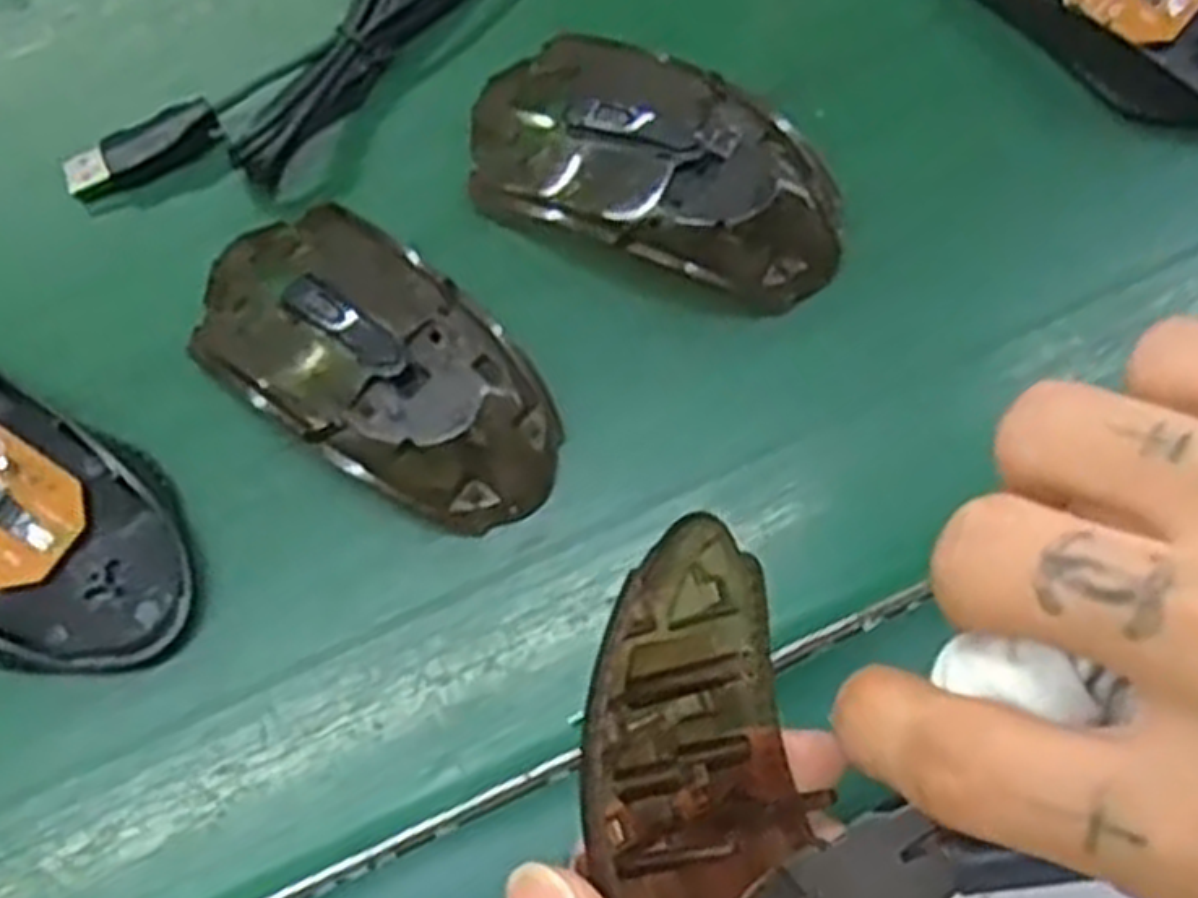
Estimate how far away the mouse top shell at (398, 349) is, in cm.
34.9
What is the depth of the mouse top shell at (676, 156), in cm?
36.2
